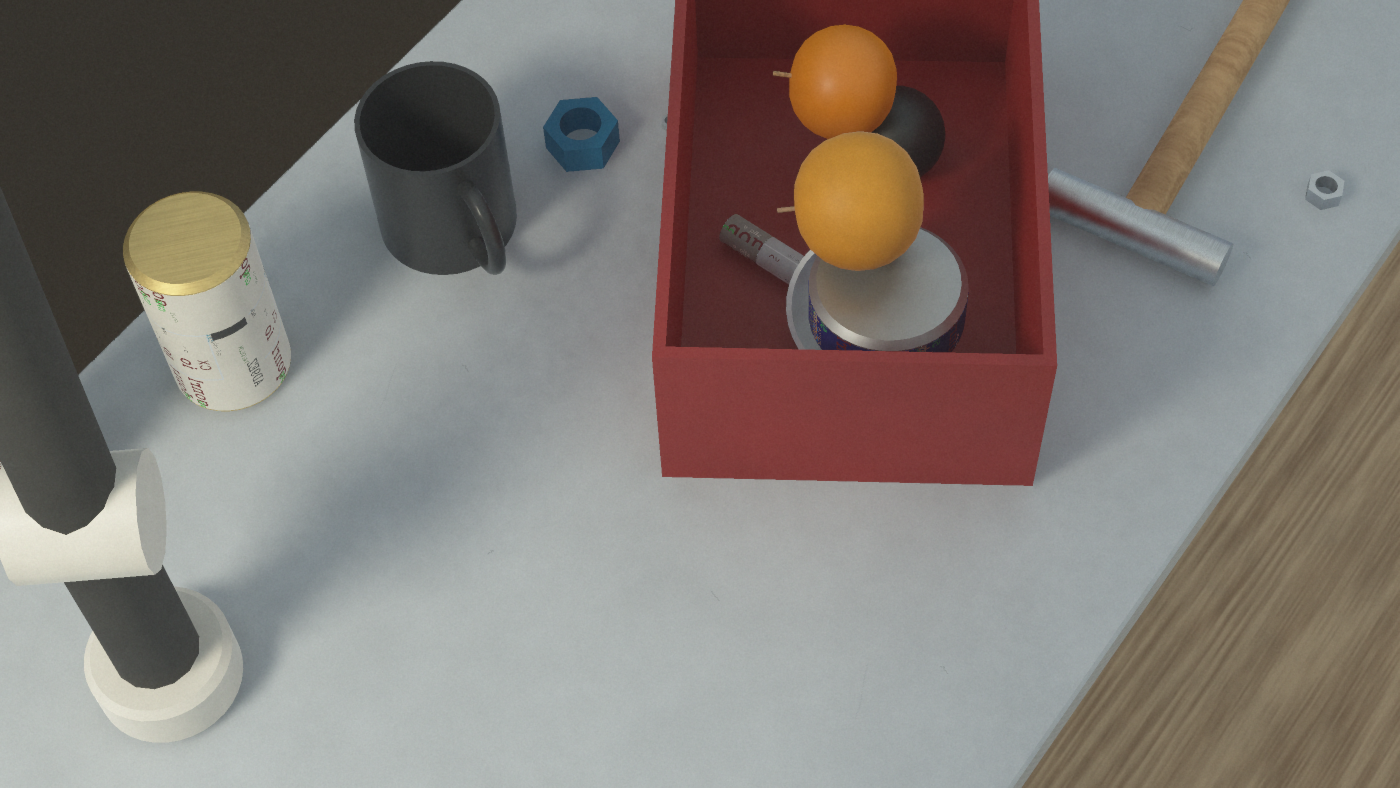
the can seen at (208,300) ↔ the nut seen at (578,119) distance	0.3 m.
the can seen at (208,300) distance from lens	1.1 m.
